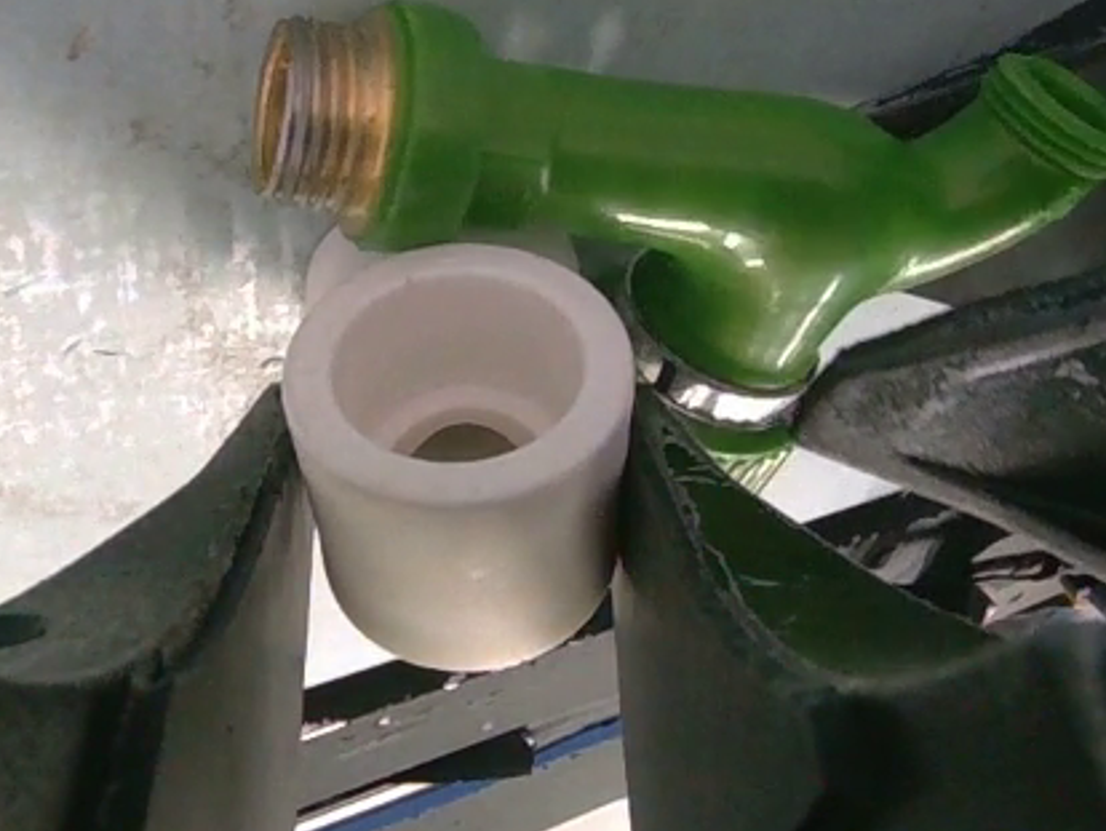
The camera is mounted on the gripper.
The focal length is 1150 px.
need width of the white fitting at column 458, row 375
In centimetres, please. 3.1 cm.
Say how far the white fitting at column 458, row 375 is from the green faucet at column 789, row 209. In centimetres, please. 4.3 cm.
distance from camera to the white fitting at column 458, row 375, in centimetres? 12.9 cm.
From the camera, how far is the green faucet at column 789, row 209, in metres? 0.134 m.
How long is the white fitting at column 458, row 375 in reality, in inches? 1.8 in.
